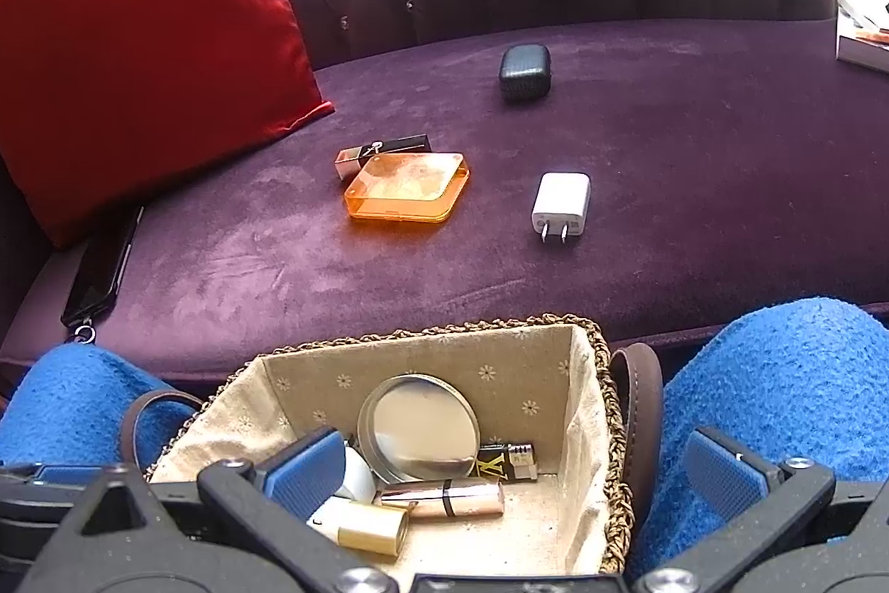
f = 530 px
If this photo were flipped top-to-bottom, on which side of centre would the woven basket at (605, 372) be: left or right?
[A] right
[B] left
A
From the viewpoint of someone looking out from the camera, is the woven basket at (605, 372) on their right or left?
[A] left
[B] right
B
